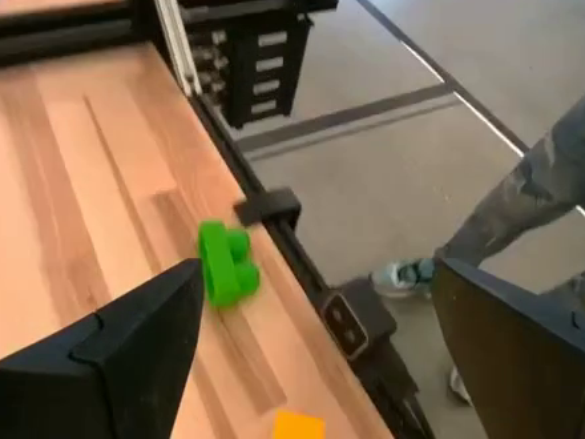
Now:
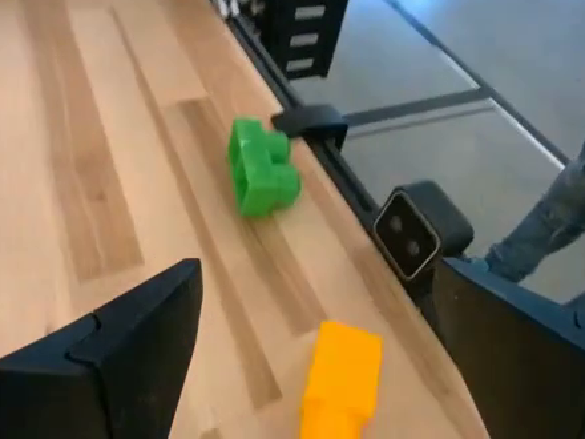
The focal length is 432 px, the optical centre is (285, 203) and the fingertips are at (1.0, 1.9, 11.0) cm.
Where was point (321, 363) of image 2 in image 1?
out of view
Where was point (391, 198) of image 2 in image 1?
[332, 296]
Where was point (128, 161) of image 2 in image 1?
[111, 262]
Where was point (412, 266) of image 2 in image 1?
[351, 349]
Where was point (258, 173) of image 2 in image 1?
[222, 275]
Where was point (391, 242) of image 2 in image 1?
[334, 327]
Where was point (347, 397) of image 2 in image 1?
out of view
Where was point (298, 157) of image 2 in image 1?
[257, 245]
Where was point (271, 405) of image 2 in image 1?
out of view
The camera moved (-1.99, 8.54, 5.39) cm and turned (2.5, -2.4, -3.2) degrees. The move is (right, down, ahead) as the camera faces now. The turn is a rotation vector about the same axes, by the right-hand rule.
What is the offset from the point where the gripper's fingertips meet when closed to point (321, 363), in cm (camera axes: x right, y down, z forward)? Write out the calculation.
In image 1: out of view, so can't triangulate
Depth by eye ≈ 20.0 cm
Right of the camera = (x − centre x) × depth / focal length = (321 − 285) × 20.0 / 432 = 1.7 cm
Down from the camera = (y − centre y) × depth / focal length = (363 − 203) × 20.0 / 432 = 7.4 cm
From the fingertips = (right, down, depth) − fingertips = (1.7, 7.4, 20.0) − (1.0, 1.9, 11.0) = (0.7, 5.5, 9.0) cm
Between the fingers? no
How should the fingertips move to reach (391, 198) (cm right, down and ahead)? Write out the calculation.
In image 1: (332, 296)
Lens distortion: small
Corrected for the turn = (332, 296) rotated by (-2.5, 2.4, 3.2) degrees = (345, 320)
Parallax in y = 320 − 198 = 122 px
Pixels from centre = 320 − 203 = 117 px
Depth = (focal length × move down − pixels from centre × move ahead) / parallax = (432 × 8.54 − 117 × 5.39) / 122 = (3689.28 − 630.63) / 122 = 3058.65 / 122 = 25.1 cm
Right of the camera = (x − centre x) × depth / focal length = (391 − 285) × 25.1 / 432 = 6.2 cm
Down from the camera = (y − centre y) × depth / focal length = (198 − 203) × 25.1 / 432 = -0.3 cm
From the fingertips = (right, down, depth) − fingertips = (6.2, -0.3, 25.1) − (1.0, 1.9, 11.0) = (5.2, -2.2, 14.1) cm
Between the fingers? no
